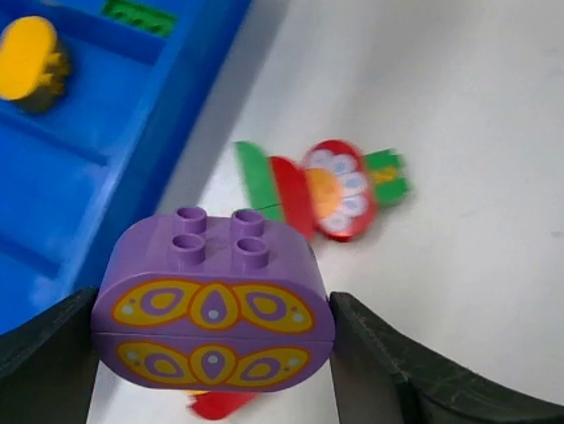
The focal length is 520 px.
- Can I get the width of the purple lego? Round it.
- Roughly 6 centimetres
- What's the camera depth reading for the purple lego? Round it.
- Roughly 13 centimetres
